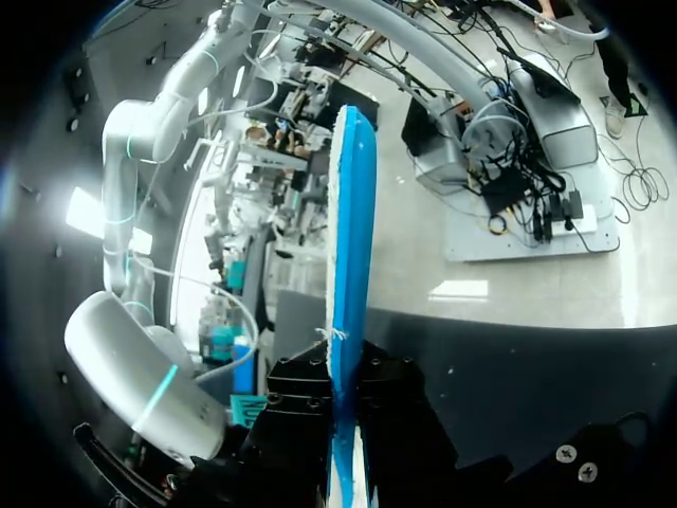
Q1. camera to the spot at pixel (215, 228) distance pls
[A] 2.68 m [B] 1.28 m
A1. [B] 1.28 m

Q2. Work out which of the spot at pixel (281, 305) and the spot at pixel (309, 83) is closer to the camera.
[A] the spot at pixel (309, 83) [B] the spot at pixel (281, 305)
A2. [B] the spot at pixel (281, 305)

Q3. Depth to the spot at pixel (390, 202), please.
[A] 0.55 m [B] 0.90 m [C] 1.48 m
A3. [C] 1.48 m

Q4. Depth comparison between the spot at pixel (229, 98) and the spot at pixel (330, 84): which is farther?
[A] the spot at pixel (229, 98) [B] the spot at pixel (330, 84)
A4. [A] the spot at pixel (229, 98)

Q5. Along the viewing direction, how far away is the spot at pixel (432, 312)?
[A] 1.45 m [B] 1.03 m [C] 2.05 m
A5. [B] 1.03 m

